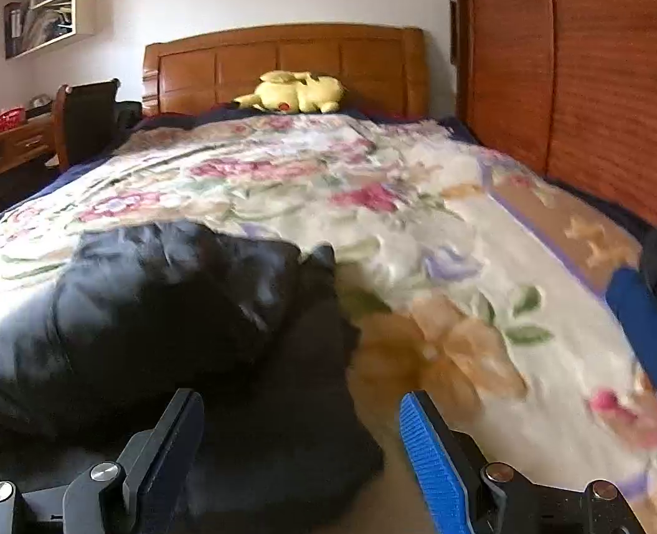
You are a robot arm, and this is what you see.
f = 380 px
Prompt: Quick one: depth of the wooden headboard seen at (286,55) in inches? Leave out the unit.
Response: 65.5

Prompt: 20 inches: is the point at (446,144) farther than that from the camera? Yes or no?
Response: Yes.

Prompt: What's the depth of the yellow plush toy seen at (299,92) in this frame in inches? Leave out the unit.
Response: 60.9

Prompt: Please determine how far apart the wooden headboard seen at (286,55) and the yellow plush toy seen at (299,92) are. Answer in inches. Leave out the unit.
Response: 12.0

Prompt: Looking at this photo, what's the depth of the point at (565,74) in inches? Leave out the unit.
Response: 30.3

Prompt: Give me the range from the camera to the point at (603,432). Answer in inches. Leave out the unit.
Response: 9.2

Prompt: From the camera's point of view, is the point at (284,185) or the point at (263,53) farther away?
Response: point at (263,53)

